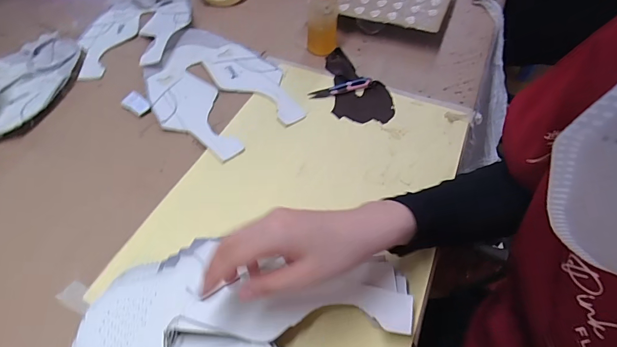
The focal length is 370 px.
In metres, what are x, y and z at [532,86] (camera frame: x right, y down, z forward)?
(0.216, -0.084, 0.361)

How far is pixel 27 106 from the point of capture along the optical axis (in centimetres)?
52.3

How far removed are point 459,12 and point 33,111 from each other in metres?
0.737

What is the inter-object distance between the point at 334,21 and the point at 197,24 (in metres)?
0.281

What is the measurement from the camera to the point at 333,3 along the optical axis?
58.5cm

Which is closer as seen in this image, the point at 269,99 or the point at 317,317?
the point at 317,317

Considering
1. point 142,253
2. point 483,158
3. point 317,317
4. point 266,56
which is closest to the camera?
point 317,317

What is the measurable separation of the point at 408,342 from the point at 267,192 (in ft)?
0.739

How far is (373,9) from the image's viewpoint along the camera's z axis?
0.659 meters

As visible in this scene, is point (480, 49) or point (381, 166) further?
point (480, 49)

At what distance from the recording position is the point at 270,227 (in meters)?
0.298

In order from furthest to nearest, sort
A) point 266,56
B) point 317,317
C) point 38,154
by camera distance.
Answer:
1. point 266,56
2. point 38,154
3. point 317,317

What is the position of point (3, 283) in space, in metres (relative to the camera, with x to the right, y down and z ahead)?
(-0.350, 0.127, 0.429)

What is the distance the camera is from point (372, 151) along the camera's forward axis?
50.2 cm

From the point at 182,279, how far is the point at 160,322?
42 millimetres

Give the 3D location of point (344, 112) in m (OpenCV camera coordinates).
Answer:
(0.052, -0.089, 0.544)

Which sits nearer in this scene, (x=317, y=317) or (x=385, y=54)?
(x=317, y=317)

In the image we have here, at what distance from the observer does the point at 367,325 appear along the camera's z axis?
1.165 feet

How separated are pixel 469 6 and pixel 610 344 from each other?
677 mm

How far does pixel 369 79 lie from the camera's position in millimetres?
576

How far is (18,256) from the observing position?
439 millimetres

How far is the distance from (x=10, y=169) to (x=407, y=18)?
2.034 feet

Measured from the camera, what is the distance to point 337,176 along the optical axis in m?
0.477
